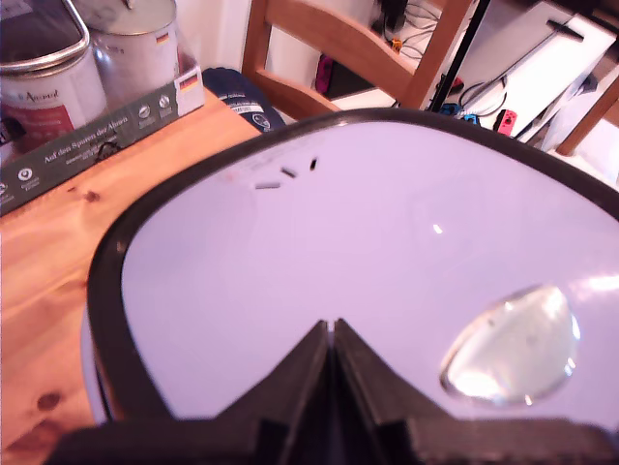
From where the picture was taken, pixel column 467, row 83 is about 128.9 cm away.
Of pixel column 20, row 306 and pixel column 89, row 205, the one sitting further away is pixel column 89, row 205.
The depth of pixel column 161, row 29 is 43.9 cm.
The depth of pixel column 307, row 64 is 108.0 cm.
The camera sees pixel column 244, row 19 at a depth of 81.8 cm.
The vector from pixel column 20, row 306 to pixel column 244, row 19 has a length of 64.8 cm.
